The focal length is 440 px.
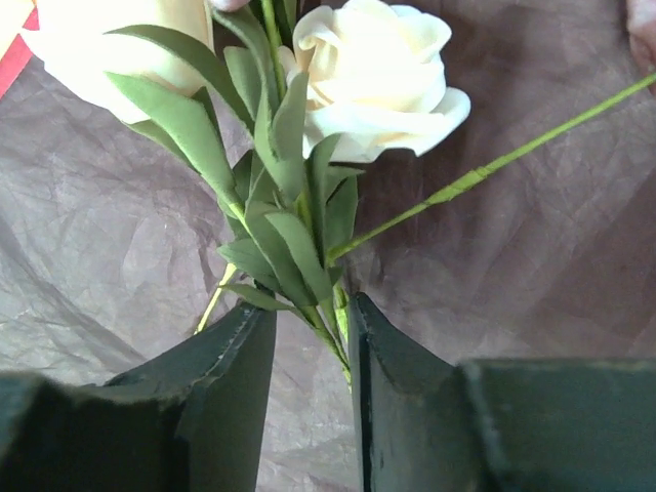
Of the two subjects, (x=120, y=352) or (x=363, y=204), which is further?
(x=120, y=352)

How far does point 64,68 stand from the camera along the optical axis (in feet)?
0.325

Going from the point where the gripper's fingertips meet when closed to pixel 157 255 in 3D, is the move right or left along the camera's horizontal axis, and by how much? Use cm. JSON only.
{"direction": "left", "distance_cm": 5.7}

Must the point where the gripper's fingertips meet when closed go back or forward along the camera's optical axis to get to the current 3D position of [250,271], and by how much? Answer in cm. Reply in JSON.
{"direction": "back", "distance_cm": 2.4}

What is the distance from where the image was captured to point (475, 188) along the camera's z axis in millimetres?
135

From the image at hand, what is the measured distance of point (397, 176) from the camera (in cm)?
13.9

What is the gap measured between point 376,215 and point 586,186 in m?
0.063

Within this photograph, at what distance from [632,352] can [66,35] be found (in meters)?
0.185

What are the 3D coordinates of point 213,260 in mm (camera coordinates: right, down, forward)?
(-42, 5, 163)

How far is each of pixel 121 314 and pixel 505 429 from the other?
17.6 cm

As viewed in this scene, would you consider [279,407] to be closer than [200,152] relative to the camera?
No

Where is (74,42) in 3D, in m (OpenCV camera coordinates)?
(-0.055, -0.044, 0.095)

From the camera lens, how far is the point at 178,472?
0.210 feet

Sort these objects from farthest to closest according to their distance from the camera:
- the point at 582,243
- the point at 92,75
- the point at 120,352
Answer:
the point at 120,352
the point at 582,243
the point at 92,75

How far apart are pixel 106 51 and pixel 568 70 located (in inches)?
4.50

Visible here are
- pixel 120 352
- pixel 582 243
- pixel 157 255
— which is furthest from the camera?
pixel 120 352

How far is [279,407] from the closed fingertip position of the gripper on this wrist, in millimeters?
77

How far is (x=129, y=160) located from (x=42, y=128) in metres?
0.028

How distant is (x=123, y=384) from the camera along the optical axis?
69 millimetres

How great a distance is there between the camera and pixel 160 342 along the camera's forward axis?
0.185m

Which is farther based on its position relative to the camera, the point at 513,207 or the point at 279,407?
the point at 279,407

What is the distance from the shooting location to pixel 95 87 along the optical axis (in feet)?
0.328

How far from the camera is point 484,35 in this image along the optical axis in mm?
117

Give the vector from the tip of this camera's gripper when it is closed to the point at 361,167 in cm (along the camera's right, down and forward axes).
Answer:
(1.7, -4.2, -1.0)

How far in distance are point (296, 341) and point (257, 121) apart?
10.4 centimetres

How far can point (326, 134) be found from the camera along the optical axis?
0.104m

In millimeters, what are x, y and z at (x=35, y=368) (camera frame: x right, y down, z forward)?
(-138, 58, 205)
